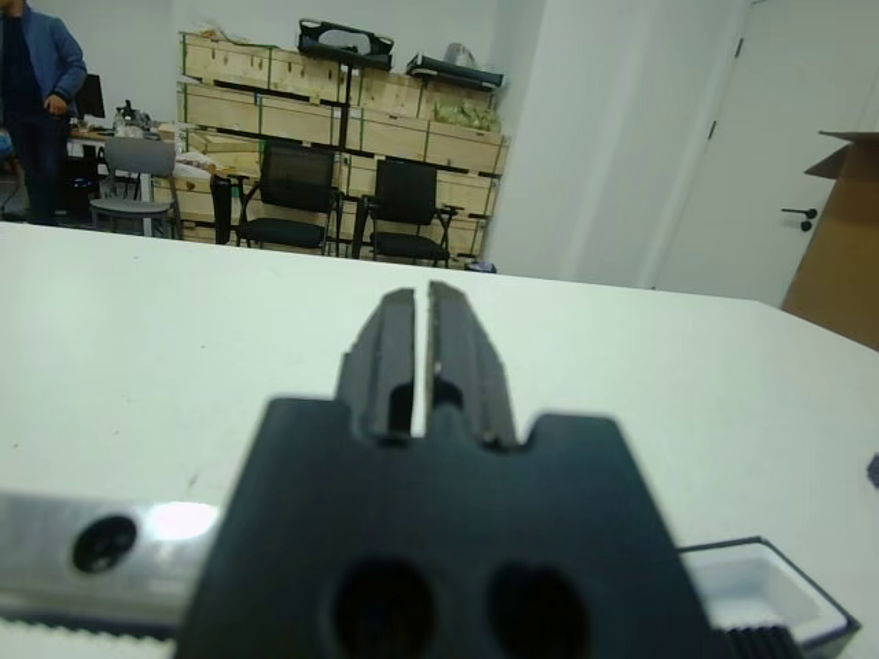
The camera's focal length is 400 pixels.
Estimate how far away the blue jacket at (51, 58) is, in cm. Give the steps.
Actual size ~ 22.7 cm
Edge pixels: (32, 64), (81, 51)
Size in pixels = sqrt((81 - 32)**2 + (64 - 51)**2) = 51 px
Depth = focal length * actual size / size in pixels = 400 * 22.7 / 51 = 178.0 cm
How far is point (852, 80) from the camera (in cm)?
160.9
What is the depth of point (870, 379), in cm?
47.2
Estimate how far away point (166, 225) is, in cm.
226.3
